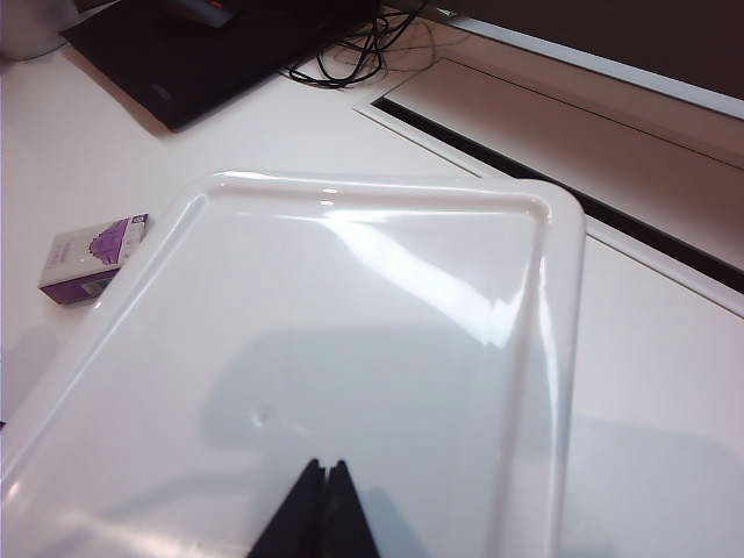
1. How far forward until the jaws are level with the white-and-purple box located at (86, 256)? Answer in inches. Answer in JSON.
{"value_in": 11}
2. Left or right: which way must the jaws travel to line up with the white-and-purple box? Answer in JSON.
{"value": "left"}
